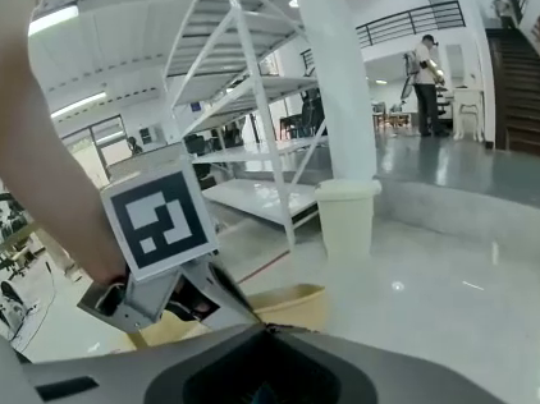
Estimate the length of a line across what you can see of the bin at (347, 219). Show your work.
Actual span: about 25.9 cm
Opposite edges: (320, 219), (371, 219)
Span in pixels = 371 - 320 = 51 px
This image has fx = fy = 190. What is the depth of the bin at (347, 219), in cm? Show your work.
Distance from the camera = focal length * actual span / span in pixels = 190 * 25.9 / 51 = 96.5 cm
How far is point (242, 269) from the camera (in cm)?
120.8
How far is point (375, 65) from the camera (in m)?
4.859
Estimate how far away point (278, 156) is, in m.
1.049
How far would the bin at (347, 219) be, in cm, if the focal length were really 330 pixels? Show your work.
Distance from the camera = focal length * actual span / span in pixels = 330 * 25.9 / 51 = 167.6 cm
